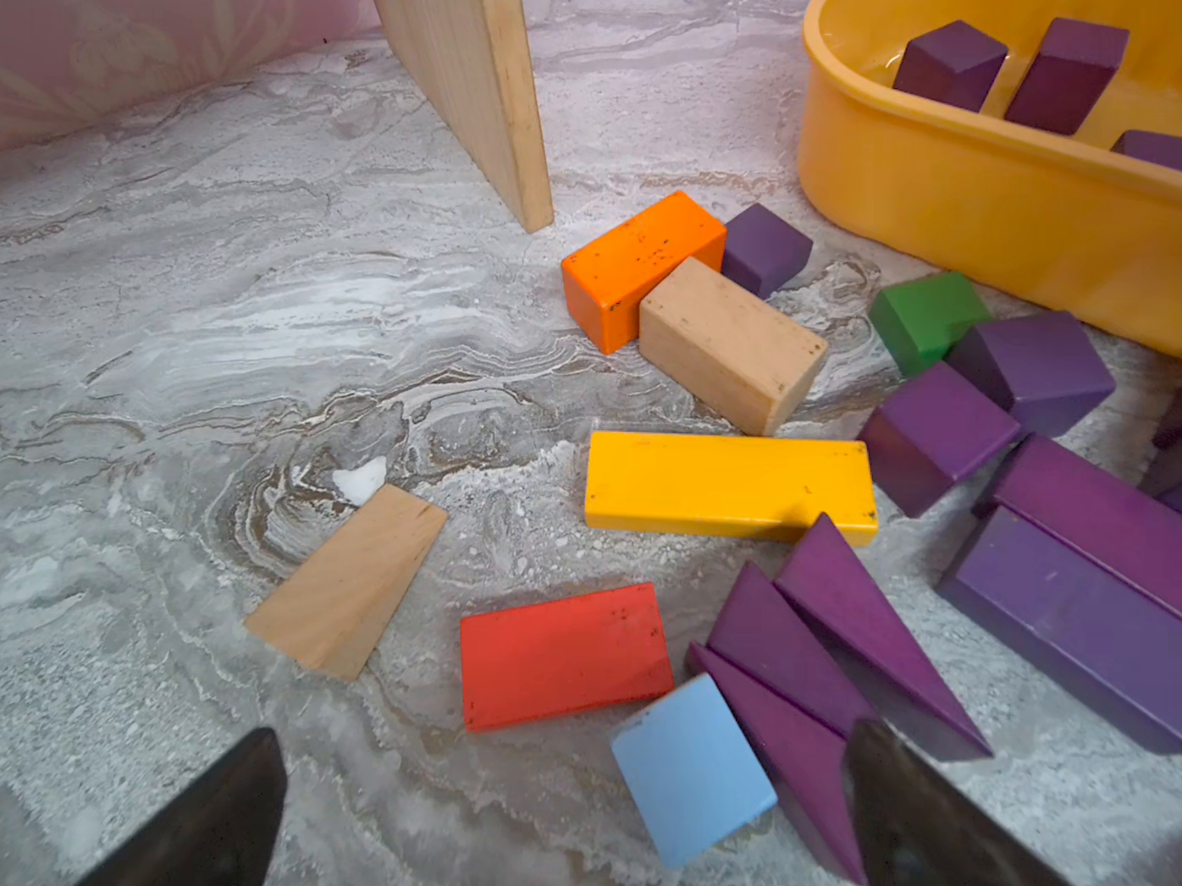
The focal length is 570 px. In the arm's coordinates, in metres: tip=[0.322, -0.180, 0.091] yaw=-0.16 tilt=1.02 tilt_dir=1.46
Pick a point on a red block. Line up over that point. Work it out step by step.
Red block: at (551, 658)
Where the gripper would land: (592, 769)
Error right in the picture ≈ -0.010 m
Error up in the picture ≈ 0.026 m
Picture right, in the arm's axes = (cos(yaw), sin(yaw)) = (cos(-0.16), sin(-0.16)) = (0.987, -0.159)
Picture up, in the arm's axes = (-sin(yaw), cos(yaw)) = (0.159, 0.987)
Move = error right · picture right + error up · picture up = -0.010 · (0.987, -0.159) + 0.026 · (0.159, 0.987) = (-0.006, 0.027) m
Target = tip + move = (0.322, -0.180) + (-0.006, 0.027) = (0.316, -0.153) m
Length of the move = √((-0.006)² + 0.027²) = 0.028 m
Already lined up (within 0.02 m)? 0.028 ≥ 0.02, so no
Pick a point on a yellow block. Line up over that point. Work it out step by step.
Yellow block: at (726, 486)
Where the gripper would land: (592, 769)
Error right in the picture ≈ 0.047 m
Error up in the picture ≈ 0.073 m
Picture right, in the arm's axes = (cos(yaw), sin(yaw)) = (cos(-0.16), sin(-0.16)) = (0.987, -0.159)
Picture up, in the arm's axes = (-sin(yaw), cos(yaw)) = (0.159, 0.987)
Move = error right · picture right + error up · picture up = 0.047 · (0.987, -0.159) + 0.073 · (0.159, 0.987) = (0.058, 0.065) m
Target = tip + move = (0.322, -0.180) + (0.058, 0.065) = (0.380, -0.115) m
Length of the move = √(0.058² + 0.065²) = 0.087 m
Already lined up (within 0.02 m)? 0.087 ≥ 0.02, so no
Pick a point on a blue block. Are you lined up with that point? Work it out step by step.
Blue block: at (698, 782)
Where the gripper would land: (592, 769)
Error right in the picture ≈ 0.027 m
Error up in the picture ≈ -0.004 m
Picture right, in the arm's axes = (cos(yaw), sin(yaw)) = (cos(-0.16), sin(-0.16)) = (0.987, -0.159)
Picture up, in the arm's axes = (-sin(yaw), cos(yaw)) = (0.159, 0.987)
Move = error right · picture right + error up · picture up = 0.027 · (0.987, -0.159) + (-0.004) · (0.159, 0.987) = (0.026, -0.008) m
Target = tip + move = (0.322, -0.180) + (0.026, -0.008) = (0.348, -0.188) m
Length of the move = √(0.026² + (-0.008)²) = 0.027 m
Lined up (within 0.02 m)? 0.027 ≥ 0.02, so no
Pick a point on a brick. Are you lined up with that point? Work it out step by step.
Brick: at (936, 429)
Where the gripper would land: (592, 769)
Error right in the picture ≈ 0.107 m
Error up in the picture ≈ 0.081 m
Picture right, in the arm's axes = (cos(yaw), sin(yaw)) = (cos(-0.16), sin(-0.16)) = (0.987, -0.159)
Picture up, in the arm's axes = (-sin(yaw), cos(yaw)) = (0.159, 0.987)
Move = error right · picture right + error up · picture up = 0.107 · (0.987, -0.159) + 0.081 · (0.159, 0.987) = (0.118, 0.063) m
Target = tip + move = (0.322, -0.180) + (0.118, 0.063) = (0.440, -0.117) m
Length of the move = √(0.118² + 0.063²) = 0.134 m
Lined up (within 0.02 m)? 0.134 ≥ 0.02, so no
